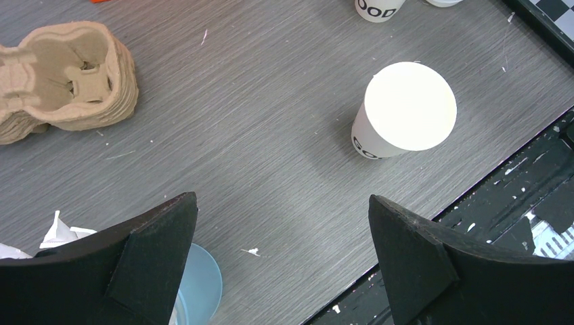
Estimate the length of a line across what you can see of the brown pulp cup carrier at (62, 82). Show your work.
Real size ≈ 11.0 cm
Edges: (52, 26), (71, 130)
Size in the image = √((71 - 52)² + (130 - 26)²) = 106 px
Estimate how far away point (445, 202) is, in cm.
37.0
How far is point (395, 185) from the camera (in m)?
0.372
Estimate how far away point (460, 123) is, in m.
0.391
